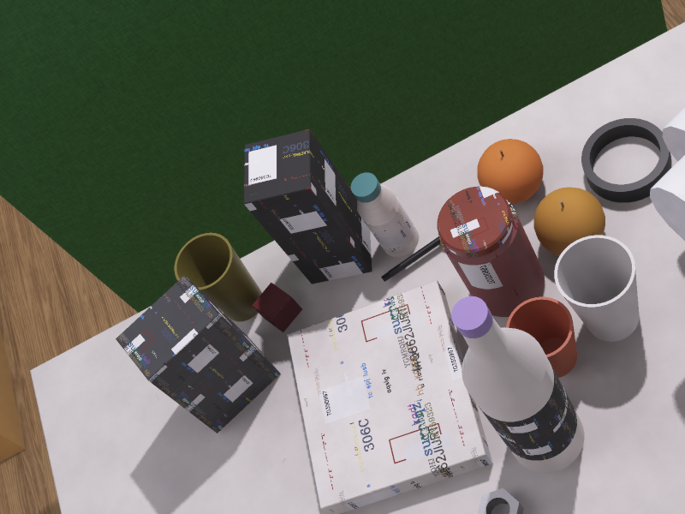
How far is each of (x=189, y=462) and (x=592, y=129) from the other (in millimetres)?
592

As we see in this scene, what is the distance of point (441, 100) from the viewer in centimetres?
186.9

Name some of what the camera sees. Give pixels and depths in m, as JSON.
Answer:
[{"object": "cube", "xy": [276, 307], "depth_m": 1.346}]

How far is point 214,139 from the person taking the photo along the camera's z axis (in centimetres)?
176.4

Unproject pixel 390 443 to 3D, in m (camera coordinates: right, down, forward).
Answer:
(0.049, 0.192, 1.224)

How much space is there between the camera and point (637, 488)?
114.4 cm

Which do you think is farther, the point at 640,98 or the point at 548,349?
the point at 640,98

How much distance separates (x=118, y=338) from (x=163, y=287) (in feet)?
2.518

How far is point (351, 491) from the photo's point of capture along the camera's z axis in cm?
121.5

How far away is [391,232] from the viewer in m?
1.315

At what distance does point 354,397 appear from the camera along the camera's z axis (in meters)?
1.263

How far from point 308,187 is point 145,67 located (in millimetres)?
498

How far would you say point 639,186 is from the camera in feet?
4.158

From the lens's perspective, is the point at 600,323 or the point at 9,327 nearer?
the point at 600,323

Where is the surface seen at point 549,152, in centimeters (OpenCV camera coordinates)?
(23.7, -11.9, 135.5)

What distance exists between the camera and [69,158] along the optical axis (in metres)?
1.696

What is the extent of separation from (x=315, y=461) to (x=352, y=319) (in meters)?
0.163
